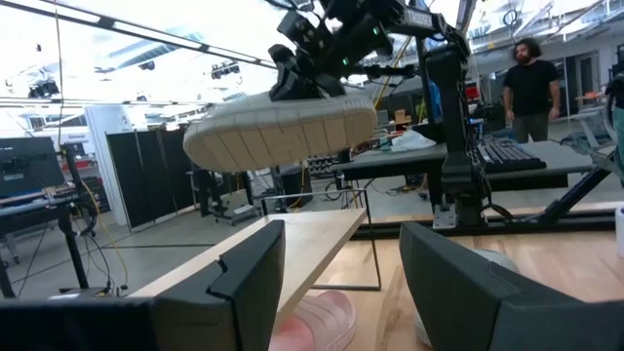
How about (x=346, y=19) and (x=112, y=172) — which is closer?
(x=346, y=19)

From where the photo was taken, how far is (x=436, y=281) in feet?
0.263

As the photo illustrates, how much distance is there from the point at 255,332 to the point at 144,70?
5560 millimetres

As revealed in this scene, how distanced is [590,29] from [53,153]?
586.7 centimetres

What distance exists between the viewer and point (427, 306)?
0.086 m

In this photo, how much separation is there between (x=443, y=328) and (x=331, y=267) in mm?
491

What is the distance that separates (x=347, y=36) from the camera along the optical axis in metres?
0.413

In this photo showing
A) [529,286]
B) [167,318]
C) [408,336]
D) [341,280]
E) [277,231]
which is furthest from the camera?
[341,280]

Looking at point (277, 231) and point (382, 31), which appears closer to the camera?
point (277, 231)

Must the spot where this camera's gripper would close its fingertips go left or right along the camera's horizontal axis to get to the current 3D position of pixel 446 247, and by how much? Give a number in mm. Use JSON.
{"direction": "right", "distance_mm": 24}

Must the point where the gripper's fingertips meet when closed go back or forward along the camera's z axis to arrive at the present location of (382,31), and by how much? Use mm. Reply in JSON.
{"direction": "forward", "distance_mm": 317}

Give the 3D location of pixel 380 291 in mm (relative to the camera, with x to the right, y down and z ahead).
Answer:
(95, 163, 456)

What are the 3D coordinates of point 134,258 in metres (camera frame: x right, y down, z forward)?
(-1.847, 0.820, 3.199)

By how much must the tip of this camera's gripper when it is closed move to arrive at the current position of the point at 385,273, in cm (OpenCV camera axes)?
(10.1, 13.1, 38.8)

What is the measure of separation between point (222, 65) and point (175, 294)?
539.6 cm

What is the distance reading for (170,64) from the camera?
15.798 ft

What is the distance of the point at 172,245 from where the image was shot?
340.1 cm

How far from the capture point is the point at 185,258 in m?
2.920

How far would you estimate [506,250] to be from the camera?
18.73 inches

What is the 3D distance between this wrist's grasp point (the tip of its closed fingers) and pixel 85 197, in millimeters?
3174

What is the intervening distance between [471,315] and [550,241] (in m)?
0.516

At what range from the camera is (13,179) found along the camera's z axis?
7.599 ft

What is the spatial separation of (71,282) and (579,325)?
137.33 inches

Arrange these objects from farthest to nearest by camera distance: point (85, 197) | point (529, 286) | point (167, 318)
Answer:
point (85, 197)
point (529, 286)
point (167, 318)

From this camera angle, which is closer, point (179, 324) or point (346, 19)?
point (179, 324)

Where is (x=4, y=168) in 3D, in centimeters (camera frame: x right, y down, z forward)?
(-227.1, -7.5, 228.7)

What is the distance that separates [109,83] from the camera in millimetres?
4552
